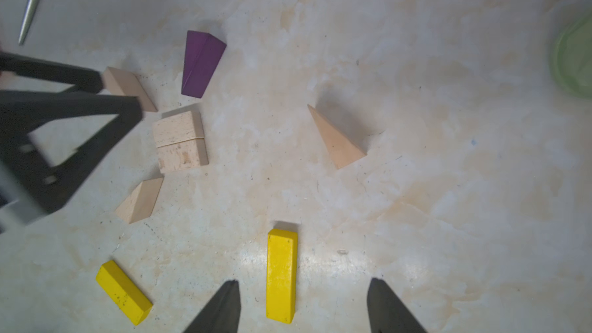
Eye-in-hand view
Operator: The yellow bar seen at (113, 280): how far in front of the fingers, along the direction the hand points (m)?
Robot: 0.140 m.
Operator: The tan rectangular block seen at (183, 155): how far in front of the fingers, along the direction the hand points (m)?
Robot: 0.161 m.
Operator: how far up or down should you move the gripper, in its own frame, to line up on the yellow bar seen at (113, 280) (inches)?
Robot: 8.0 in down.
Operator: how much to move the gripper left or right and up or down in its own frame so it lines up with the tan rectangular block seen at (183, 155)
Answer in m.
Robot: 0.141 m to the left; 0.028 m down.
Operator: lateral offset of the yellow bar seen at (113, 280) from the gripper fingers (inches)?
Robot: 10.8 in to the left.
